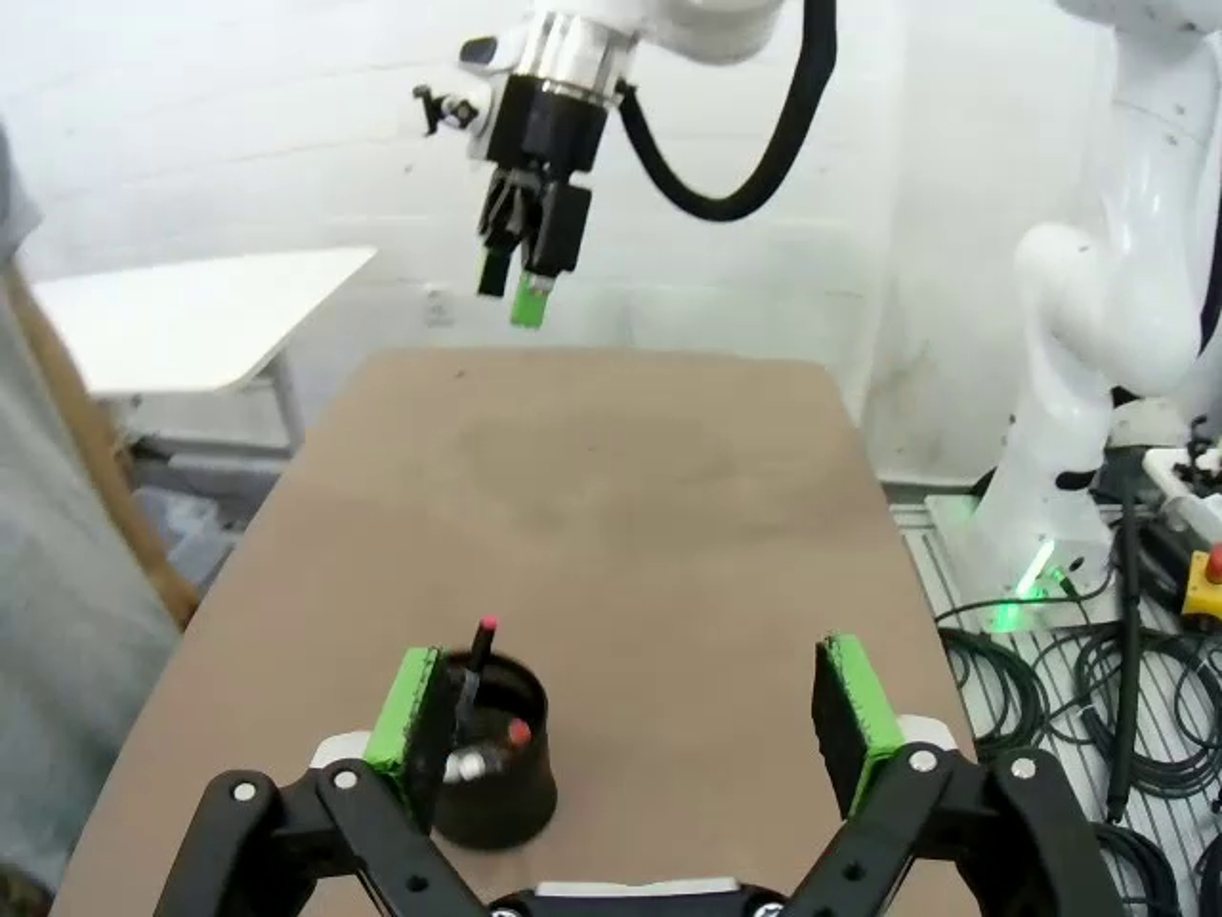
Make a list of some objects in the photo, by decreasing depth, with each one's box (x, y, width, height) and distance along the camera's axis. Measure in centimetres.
white table: [34, 248, 342, 201]; 97.5 cm
white table: [892, 504, 330, 413]; 65.3 cm
black pen cup: [433, 651, 125, 199]; 32.3 cm

